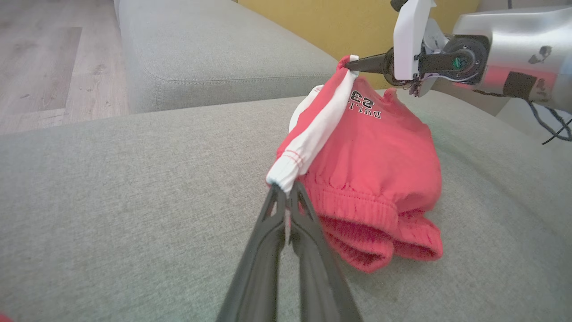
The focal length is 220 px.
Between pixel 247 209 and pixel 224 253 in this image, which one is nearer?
pixel 224 253

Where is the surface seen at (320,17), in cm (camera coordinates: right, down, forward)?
(12.0, -53.9, 75.6)

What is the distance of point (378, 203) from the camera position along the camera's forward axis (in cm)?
12.6

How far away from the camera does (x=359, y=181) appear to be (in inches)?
5.63

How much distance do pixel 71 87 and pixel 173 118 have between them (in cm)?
105.5

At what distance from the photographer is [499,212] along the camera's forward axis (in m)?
0.214

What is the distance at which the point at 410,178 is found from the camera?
0.528ft

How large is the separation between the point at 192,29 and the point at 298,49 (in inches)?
11.09

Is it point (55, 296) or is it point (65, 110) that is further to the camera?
point (65, 110)

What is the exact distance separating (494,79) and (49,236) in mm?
361

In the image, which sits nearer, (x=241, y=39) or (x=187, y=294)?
(x=187, y=294)

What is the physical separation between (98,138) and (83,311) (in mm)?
162

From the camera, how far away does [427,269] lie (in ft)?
0.503

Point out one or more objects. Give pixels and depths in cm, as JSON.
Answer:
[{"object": "garment", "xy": [384, 151], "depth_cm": 18.8}]

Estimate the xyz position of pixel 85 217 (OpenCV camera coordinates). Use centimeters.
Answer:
(-13.1, 3.0, 13.8)

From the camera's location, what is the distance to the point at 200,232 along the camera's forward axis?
14.3 centimetres

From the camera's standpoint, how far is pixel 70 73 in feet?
3.181

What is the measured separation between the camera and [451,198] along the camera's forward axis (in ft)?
0.694
